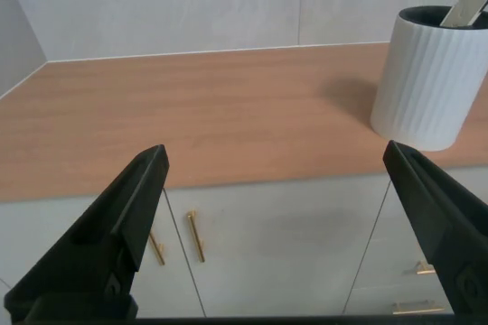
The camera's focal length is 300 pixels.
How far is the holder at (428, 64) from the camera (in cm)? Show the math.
Physical size ≈ 14.0 cm
Opposite edges: (389, 46), (479, 88)
Apparent size = √((479 − 389)² + (88 − 46)²) = 99 px
Distance from the camera = focal length × physical size ÷ apparent size = 300 × 14.0 ÷ 99 = 42.4 cm
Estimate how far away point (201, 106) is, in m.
0.62
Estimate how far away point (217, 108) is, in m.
0.61
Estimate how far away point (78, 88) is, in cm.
71.7
